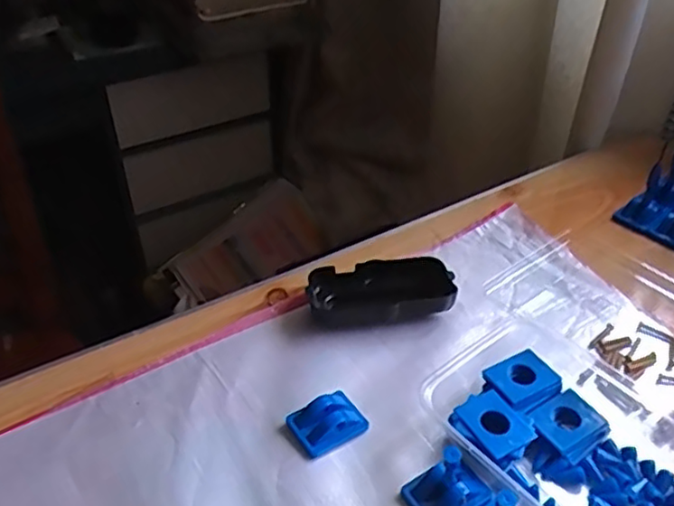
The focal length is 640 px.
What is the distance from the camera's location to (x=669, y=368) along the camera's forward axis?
456 millimetres

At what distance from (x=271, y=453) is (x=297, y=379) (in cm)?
6.3

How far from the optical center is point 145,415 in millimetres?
418

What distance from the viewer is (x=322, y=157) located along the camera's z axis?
1303 millimetres

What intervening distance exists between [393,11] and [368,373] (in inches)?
37.20

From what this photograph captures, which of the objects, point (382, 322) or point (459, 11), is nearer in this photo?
point (382, 322)

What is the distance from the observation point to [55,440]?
1.324 feet

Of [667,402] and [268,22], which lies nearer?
[667,402]

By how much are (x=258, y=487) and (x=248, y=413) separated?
5.7 centimetres

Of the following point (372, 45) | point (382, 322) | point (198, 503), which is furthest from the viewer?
point (372, 45)

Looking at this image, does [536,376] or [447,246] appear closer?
[536,376]

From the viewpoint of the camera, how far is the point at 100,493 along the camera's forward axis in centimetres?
37.3

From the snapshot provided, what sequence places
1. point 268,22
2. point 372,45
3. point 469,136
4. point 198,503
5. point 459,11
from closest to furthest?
point 198,503
point 459,11
point 469,136
point 268,22
point 372,45

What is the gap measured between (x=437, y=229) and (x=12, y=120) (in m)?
0.697

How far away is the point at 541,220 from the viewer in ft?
2.000

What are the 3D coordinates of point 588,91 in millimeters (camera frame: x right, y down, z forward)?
(280, -180, 714)

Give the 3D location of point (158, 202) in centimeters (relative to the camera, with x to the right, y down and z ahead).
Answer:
(-34.3, -9.6, 123.1)

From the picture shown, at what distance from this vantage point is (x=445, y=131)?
3.269 ft

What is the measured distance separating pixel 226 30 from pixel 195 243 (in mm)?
414

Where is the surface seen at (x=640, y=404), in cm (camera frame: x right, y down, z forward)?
(20.3, 10.1, 42.9)

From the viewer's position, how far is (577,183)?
0.652m

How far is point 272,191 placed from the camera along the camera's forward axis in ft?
4.241

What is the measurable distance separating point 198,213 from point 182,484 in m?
0.940
